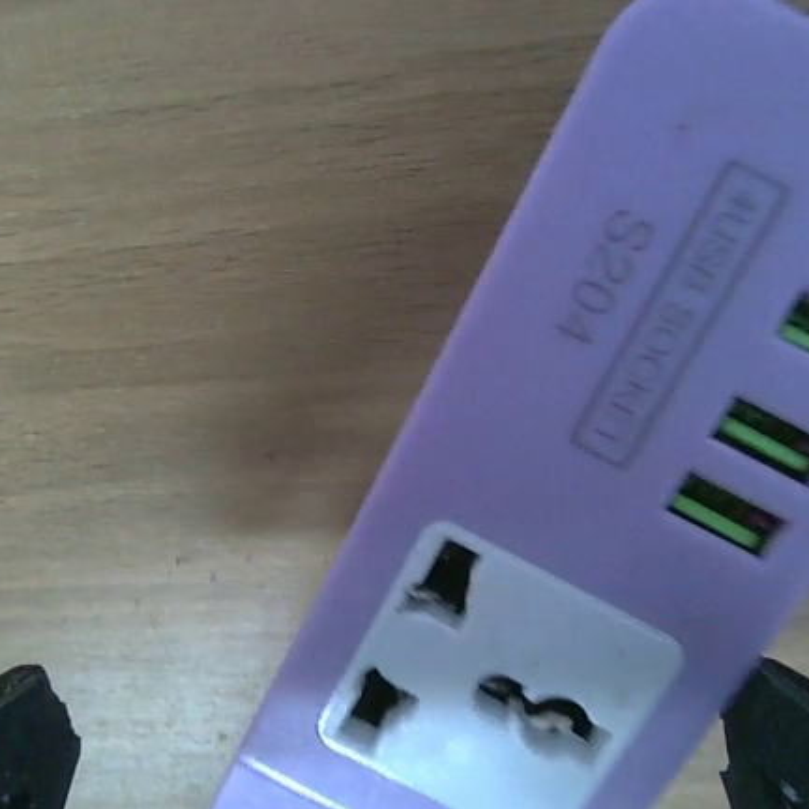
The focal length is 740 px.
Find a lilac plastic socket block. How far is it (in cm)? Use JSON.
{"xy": [750, 223], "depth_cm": 7.5}
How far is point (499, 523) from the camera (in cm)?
8.4
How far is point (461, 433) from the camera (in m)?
0.082
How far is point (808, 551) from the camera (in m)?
0.081
